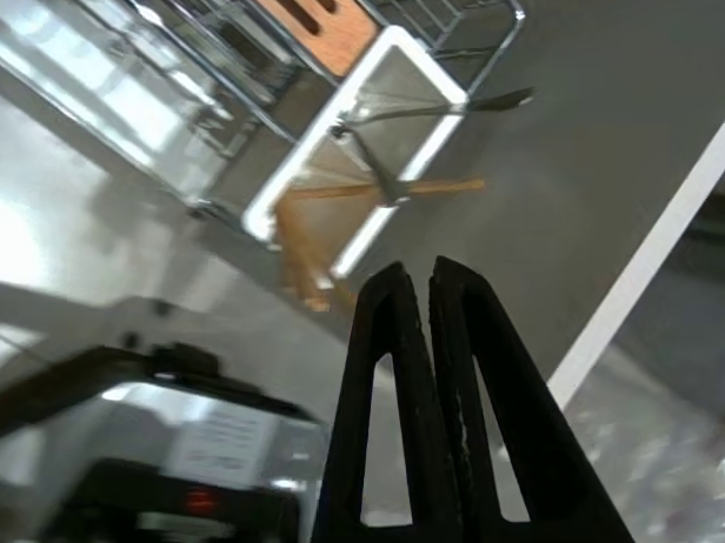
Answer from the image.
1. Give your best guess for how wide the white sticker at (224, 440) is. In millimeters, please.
96
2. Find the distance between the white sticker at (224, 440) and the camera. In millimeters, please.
857
